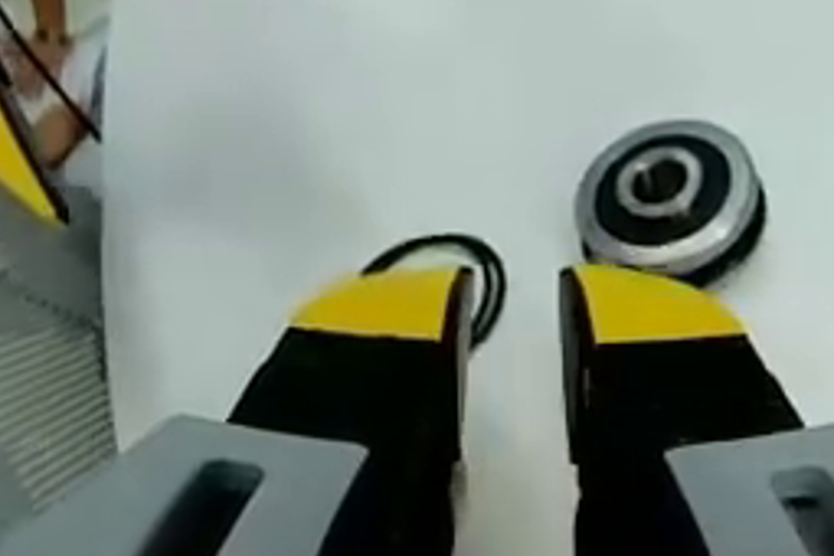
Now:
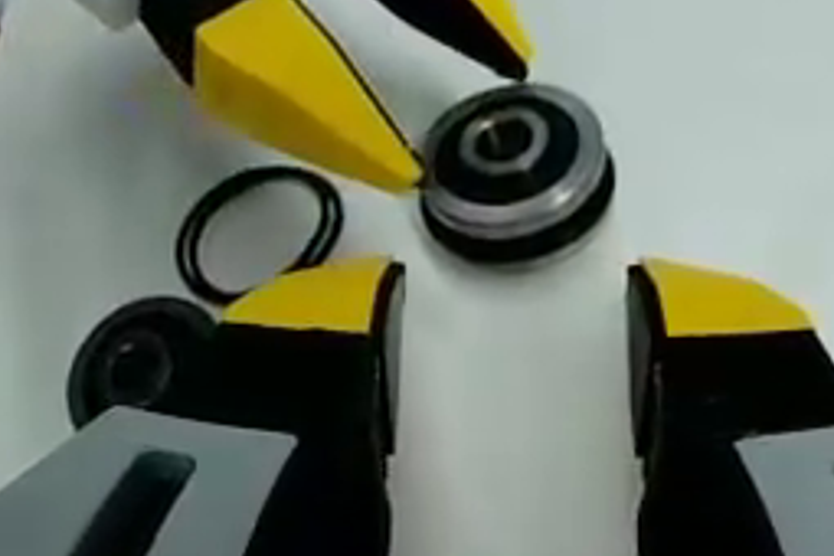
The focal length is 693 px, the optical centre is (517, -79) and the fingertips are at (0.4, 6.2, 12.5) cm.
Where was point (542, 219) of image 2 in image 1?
[704, 254]
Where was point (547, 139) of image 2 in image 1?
[701, 175]
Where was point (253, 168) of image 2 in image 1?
[409, 237]
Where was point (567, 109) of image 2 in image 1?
[715, 143]
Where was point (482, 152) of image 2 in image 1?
[638, 195]
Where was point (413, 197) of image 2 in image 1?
[575, 245]
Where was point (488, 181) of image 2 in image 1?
[649, 223]
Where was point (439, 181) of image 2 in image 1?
[601, 227]
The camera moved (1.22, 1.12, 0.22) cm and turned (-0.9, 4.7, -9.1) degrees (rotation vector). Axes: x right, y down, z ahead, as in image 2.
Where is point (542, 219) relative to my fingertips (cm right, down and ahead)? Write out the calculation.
Same point in image 1: (704, 254)
Lens distortion: too large to triangulate
Estimated depth ≈ 12.5 cm
Right of the camera ≈ 0.5 cm
Down from the camera ≈ 5.7 cm
From the fingertips = (right, down, depth) - fingertips = (0.5, 5.7, 12.5) - (0.4, 6.2, 12.5) = (0.1, -0.5, 0.0) cm
Is that point where the fingertips would close? yes
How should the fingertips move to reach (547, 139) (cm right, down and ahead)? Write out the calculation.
Same point in image 1: (701, 175)
Lens distortion: too large to triangulate
Estimated depth ≈ 13.7 cm
Right of the camera ≈ 0.6 cm
Down from the camera ≈ 4.5 cm
From the fingertips = (right, down, depth) - fingertips = (0.6, 4.5, 13.7) - (0.4, 6.2, 12.5) = (0.2, -1.7, 1.2) cm
Is that point where the fingertips would close? maybe
